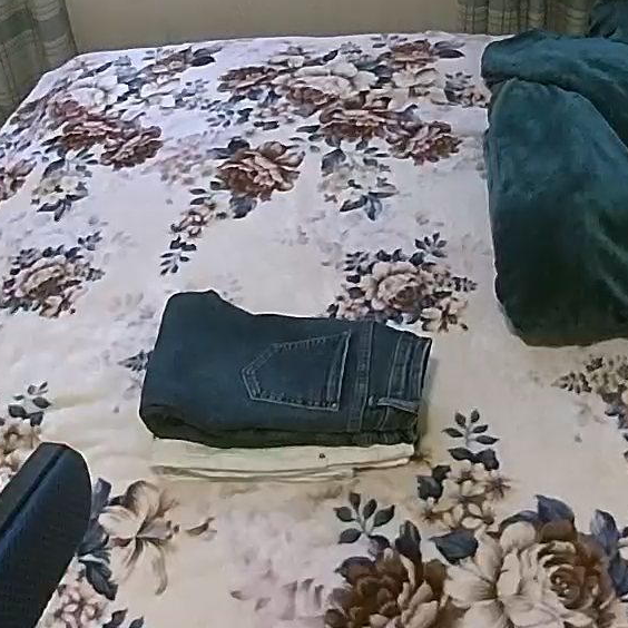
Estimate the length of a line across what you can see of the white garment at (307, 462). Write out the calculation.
Actual span ≈ 28.9 cm
Endpoints: (150, 462), (408, 462)
Apparent span = 408 - 150 = 258 px
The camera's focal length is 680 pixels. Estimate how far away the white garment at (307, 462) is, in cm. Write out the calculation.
Distance = focal length * actual span / apparent span = 680 * 28.9 / 258 = 76.2 cm
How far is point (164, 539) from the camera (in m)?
0.650
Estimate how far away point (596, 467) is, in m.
0.718
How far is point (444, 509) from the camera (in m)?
0.687
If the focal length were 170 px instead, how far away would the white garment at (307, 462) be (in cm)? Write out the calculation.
Distance = focal length * actual span / apparent span = 170 * 28.9 / 258 = 19.0 cm
